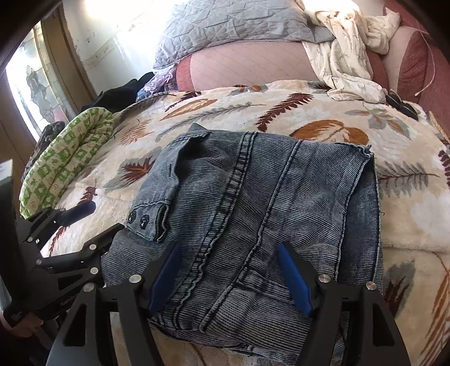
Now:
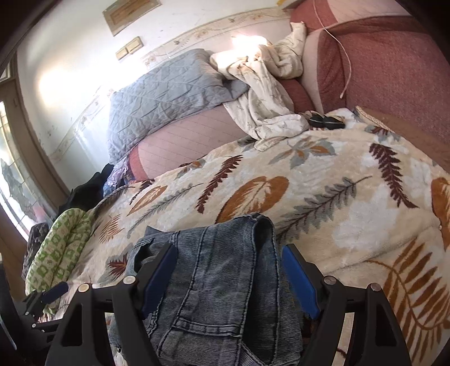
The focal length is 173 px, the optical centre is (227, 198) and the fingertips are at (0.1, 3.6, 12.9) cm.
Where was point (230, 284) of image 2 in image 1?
[319, 229]
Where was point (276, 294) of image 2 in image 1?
[375, 254]
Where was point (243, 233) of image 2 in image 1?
[345, 166]
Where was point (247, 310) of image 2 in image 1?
[337, 269]
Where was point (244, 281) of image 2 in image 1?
[336, 230]
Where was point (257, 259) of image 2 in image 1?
[349, 205]
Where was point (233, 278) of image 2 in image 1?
[325, 222]
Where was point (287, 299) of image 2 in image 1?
[380, 266]
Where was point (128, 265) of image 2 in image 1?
[156, 167]
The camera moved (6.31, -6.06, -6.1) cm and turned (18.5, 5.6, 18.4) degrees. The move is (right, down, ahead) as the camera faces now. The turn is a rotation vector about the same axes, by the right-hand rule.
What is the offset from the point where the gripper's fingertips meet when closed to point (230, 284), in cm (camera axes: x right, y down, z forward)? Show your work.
Same point in image 1: (319, 229)
Lens distortion: too large to triangulate
Depth ≈ 16.7 cm
Right of the camera ≈ 0.2 cm
Down from the camera ≈ 9.1 cm
From the fingertips = (right, down, depth) − fingertips = (0.2, 9.1, 16.7) − (0.1, 3.6, 12.9) = (0.1, 5.5, 3.8) cm
Would the fingertips close on that exact spot? no
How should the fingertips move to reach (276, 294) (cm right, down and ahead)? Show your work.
Same point in image 1: (375, 254)
Lens distortion: too large to triangulate
Depth ≈ 14.3 cm
Right of the camera ≈ 4.6 cm
Down from the camera ≈ 9.2 cm
From the fingertips = (right, down, depth) − fingertips = (4.6, 9.2, 14.3) − (0.1, 3.6, 12.9) = (4.5, 5.6, 1.4) cm
Would the fingertips close on that exact spot? no
